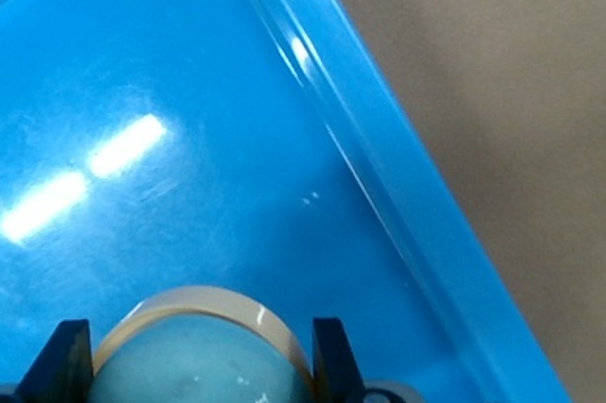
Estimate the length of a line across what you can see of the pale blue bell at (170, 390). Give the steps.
Real span ≈ 5.0 cm
Opposite edges: (89, 390), (313, 390)
Span in the image = 313 - 89 = 224 px
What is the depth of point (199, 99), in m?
0.200
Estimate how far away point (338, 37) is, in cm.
15.8
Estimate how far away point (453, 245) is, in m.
0.158
